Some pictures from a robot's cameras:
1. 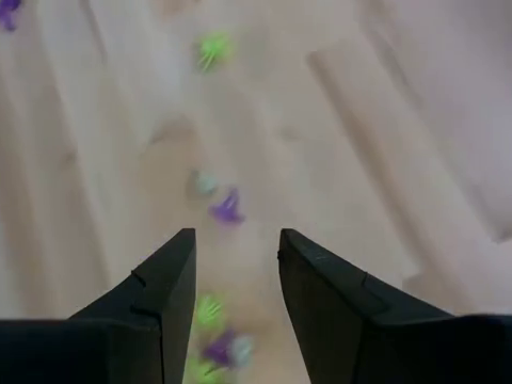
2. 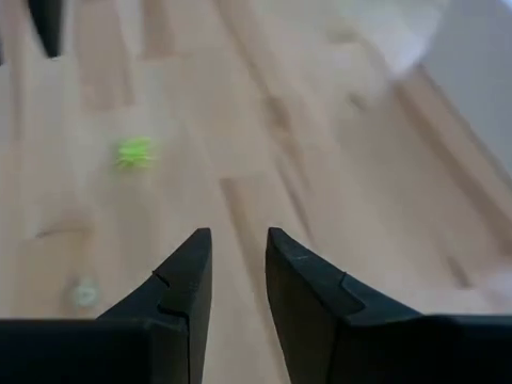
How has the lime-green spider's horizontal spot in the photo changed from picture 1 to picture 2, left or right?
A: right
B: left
B
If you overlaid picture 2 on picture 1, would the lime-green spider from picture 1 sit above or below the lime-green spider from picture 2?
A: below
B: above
B
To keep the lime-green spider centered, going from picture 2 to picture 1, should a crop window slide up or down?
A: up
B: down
A
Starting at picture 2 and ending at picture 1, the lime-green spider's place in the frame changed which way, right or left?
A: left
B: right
B
